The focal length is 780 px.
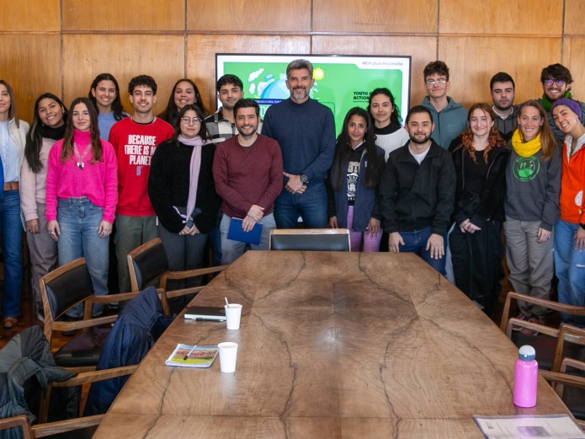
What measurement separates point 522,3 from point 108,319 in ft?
15.1

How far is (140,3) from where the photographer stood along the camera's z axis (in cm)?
653

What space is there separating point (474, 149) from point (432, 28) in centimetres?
185

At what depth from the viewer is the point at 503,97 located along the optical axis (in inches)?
215

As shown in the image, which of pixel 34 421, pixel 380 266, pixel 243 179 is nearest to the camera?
pixel 34 421

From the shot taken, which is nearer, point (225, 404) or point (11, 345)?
point (225, 404)

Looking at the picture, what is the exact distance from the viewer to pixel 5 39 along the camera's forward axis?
6.55m

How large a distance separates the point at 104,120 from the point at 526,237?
9.64 feet

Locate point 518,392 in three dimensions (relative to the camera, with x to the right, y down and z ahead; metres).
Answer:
(0.58, 0.44, 2.00)

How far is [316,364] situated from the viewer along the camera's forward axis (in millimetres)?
2294

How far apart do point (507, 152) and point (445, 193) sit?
52 cm

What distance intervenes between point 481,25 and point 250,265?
11.9 ft

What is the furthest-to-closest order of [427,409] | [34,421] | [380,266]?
[380,266], [34,421], [427,409]

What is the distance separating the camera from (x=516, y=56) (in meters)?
6.45

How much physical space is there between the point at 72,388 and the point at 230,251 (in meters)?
2.38

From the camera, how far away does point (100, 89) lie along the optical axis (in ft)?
17.5

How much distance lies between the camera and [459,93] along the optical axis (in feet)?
21.3

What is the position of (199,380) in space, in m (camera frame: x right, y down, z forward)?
(-0.26, 0.45, 2.17)

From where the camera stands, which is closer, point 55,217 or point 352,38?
point 55,217

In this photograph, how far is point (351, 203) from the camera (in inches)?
201

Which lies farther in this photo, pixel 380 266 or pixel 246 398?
pixel 380 266

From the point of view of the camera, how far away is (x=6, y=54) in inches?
258

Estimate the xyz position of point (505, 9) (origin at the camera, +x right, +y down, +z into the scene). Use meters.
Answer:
(1.76, -1.73, 6.43)
